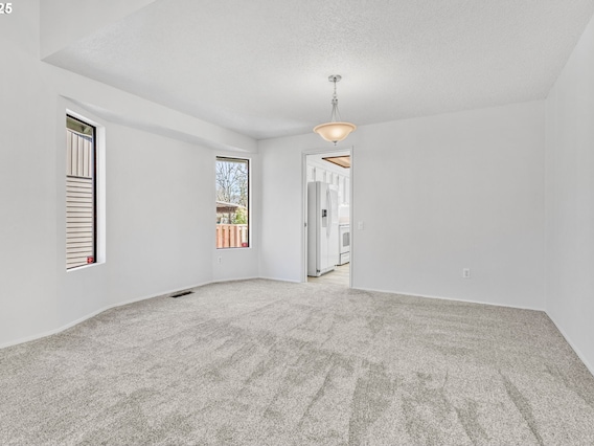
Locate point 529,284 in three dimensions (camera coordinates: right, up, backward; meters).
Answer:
(2.83, -0.74, -3.84)

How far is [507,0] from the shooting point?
6.78 ft

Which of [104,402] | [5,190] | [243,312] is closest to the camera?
[104,402]

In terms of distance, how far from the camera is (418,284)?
4465mm

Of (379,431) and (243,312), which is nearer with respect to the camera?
(379,431)

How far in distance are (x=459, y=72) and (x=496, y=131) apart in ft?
4.36

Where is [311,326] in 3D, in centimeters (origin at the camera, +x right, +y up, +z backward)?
(14, -105, -323)

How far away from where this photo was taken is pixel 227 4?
2.14m

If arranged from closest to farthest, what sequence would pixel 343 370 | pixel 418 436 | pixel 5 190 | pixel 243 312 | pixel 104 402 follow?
pixel 418 436 → pixel 104 402 → pixel 343 370 → pixel 5 190 → pixel 243 312

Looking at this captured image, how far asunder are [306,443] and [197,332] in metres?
1.82

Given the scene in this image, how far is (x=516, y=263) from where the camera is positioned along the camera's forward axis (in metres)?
3.90

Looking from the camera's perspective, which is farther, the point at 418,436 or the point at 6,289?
the point at 6,289

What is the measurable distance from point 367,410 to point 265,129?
429 centimetres

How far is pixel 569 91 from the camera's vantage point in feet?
9.17

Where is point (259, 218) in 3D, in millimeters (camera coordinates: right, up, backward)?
(-679, 88, -5833)

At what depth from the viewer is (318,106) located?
13.3 feet

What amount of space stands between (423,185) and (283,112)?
218 cm

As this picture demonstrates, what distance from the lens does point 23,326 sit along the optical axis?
282 cm

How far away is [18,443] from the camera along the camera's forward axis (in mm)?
1550

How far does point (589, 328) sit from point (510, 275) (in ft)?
5.54

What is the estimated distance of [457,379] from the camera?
2.15 metres

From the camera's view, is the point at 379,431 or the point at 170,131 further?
the point at 170,131

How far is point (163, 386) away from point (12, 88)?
279 cm
